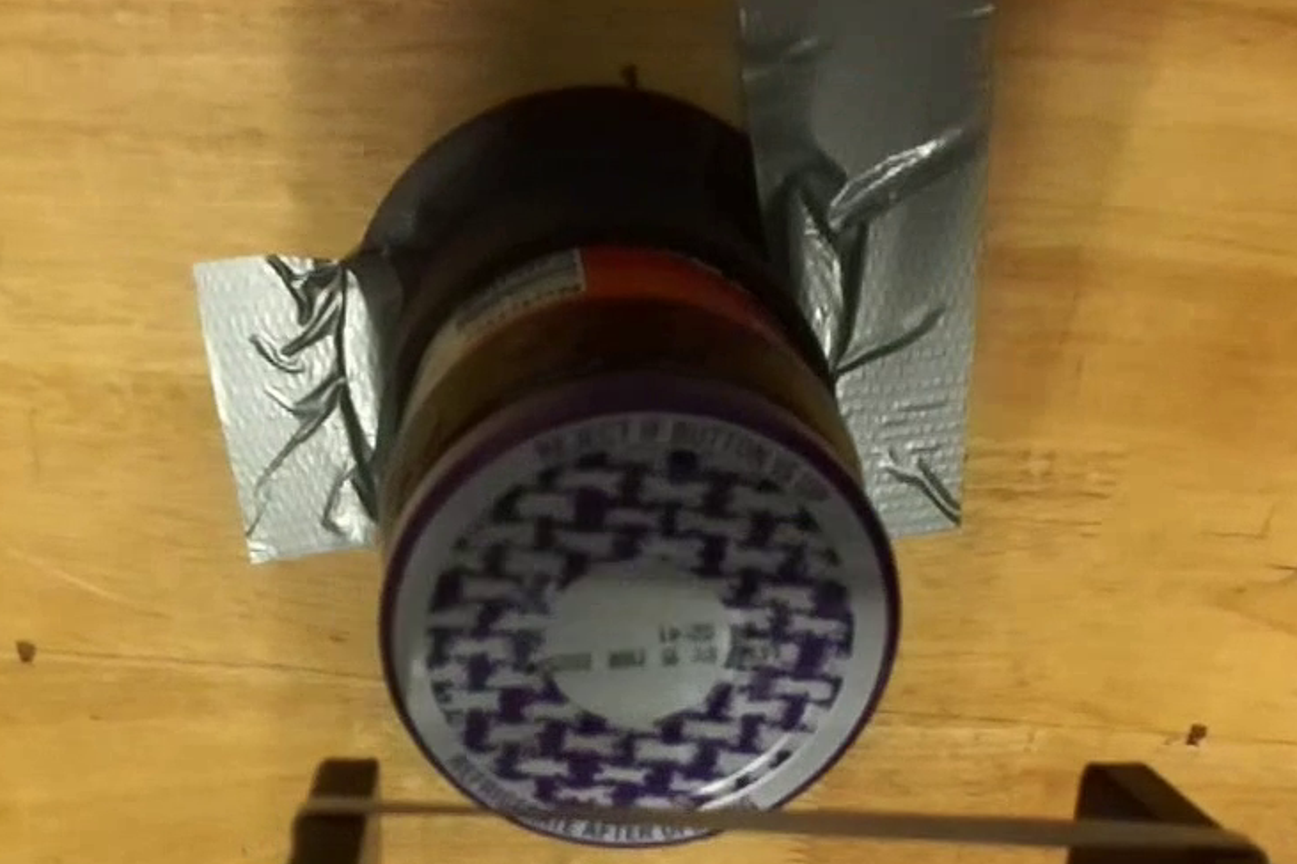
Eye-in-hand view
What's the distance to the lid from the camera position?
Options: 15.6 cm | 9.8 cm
15.6 cm
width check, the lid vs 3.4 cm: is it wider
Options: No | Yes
Yes
